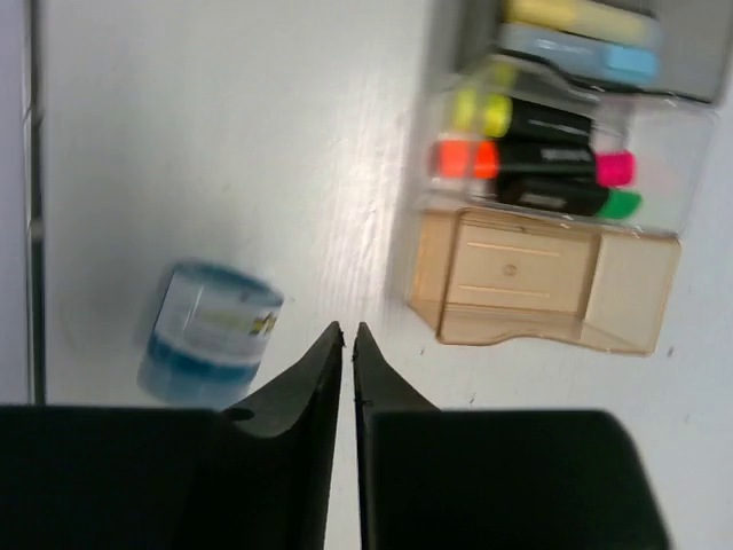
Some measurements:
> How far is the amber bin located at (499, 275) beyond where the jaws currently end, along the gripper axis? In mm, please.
Around 134 mm to go.
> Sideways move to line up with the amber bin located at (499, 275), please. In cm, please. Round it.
Best guess: 10 cm to the right.
